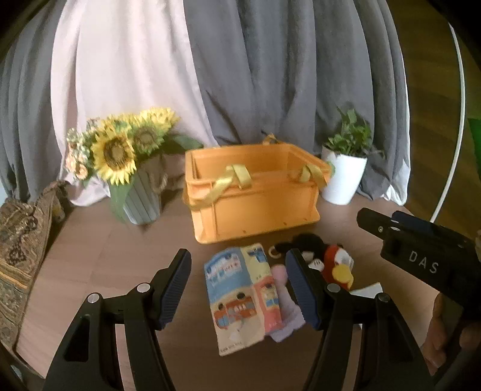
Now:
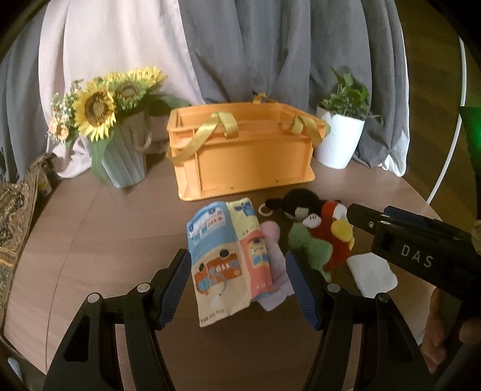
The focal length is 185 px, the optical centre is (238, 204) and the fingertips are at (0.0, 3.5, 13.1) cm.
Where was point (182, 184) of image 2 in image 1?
[198, 228]
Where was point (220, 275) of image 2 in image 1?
[237, 314]
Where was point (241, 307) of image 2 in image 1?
[256, 340]
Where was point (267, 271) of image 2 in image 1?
[277, 312]
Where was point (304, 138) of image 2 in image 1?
[311, 184]
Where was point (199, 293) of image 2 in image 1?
[218, 328]
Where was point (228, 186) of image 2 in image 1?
[240, 230]
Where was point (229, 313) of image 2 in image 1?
[246, 345]
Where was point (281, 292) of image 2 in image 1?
[289, 327]
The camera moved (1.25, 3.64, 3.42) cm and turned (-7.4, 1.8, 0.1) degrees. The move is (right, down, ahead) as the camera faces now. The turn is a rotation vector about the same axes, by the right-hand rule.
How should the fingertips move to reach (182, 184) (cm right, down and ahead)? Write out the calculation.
In image 1: (198, 228)
Lens distortion: small
Without the rotation = (198, 228) rotated by (7.4, -1.8, -0.1) degrees = (192, 204)
Disparity in y = 204 - 184 = 20 px
Pixels from centre = 204 - 204 = 0 px
Depth = (focal length · move down - pixels from centre · move ahead) / disparity = (185 · 3.64 - 0 · 3.42) / 20 = (673.4 - 0) / 20 = 673.4 / 20 = 33.7 cm
Right of the camera ≈ -10.6 cm
Down from the camera ≈ -3.7 cm
Offset = (right, down, depth) - fingertips = (-10.6, -3.7, 33.7) - (0.0, 3.5, 13.1) = (-10.6, -7.2, 20.6) cm
Between the fingers? no
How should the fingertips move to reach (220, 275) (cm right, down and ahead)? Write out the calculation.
In image 1: (237, 314)
Lens distortion: too large to triangulate
Estimated depth ≈ 18.8 cm
Right of the camera ≈ -2.0 cm
Down from the camera ≈ 7.6 cm
Offset = (right, down, depth) - fingertips = (-2.0, 7.6, 18.8) - (0.0, 3.5, 13.1) = (-2.0, 4.1, 5.7) cm
Between the fingers? no
